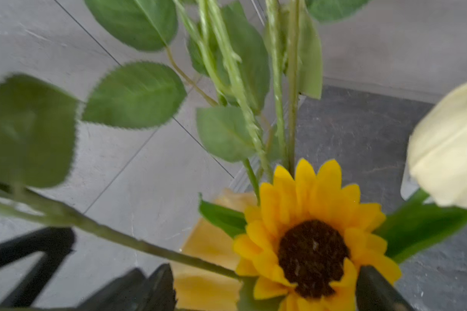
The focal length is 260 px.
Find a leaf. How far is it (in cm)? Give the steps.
Location: (133, 85)
Edges: (131, 128), (139, 61)
Size in pixels = √((139 - 131)² + (128 - 61)²) = 67 px
Physical size ≈ 3.3 cm
Depth = focal length · physical size / size in pixels = 260 · 3.3 / 67 = 12.8 cm
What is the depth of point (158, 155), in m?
0.452
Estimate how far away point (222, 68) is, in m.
0.131
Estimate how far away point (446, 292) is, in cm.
29.0
